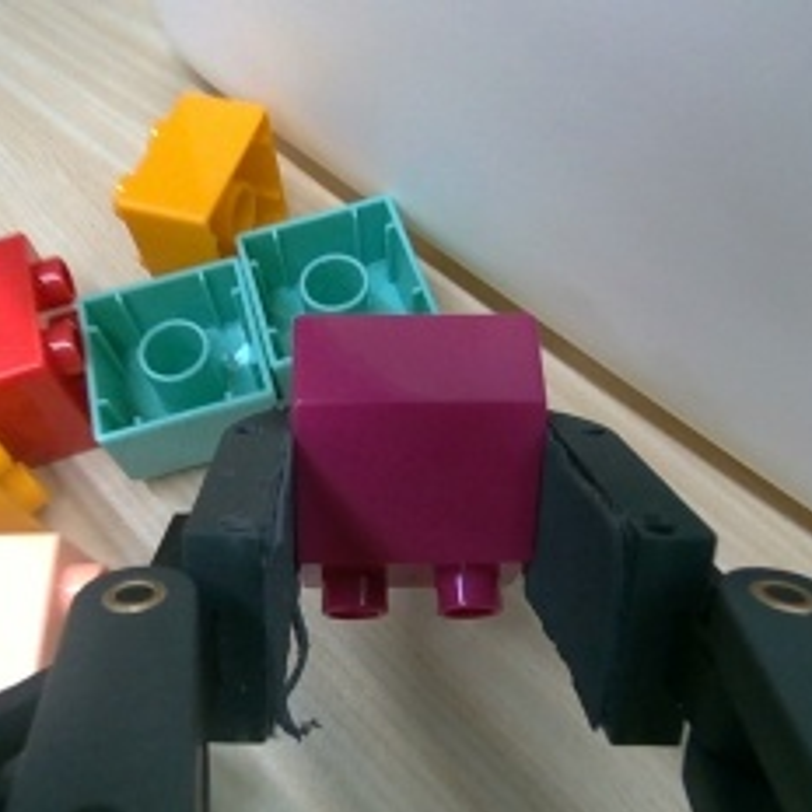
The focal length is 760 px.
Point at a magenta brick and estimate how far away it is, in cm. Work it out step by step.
Position in the image: (411, 460)
Edges: (420, 316), (420, 565)
Size in pixels = 565 - 316 = 249 px
Real size ~ 2.8 cm
Depth = focal length * real size / size in pixels = 760 * 2.8 / 249 = 8.5 cm
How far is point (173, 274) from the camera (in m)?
0.143
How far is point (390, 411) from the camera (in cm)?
8.0
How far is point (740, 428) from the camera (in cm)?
12.5
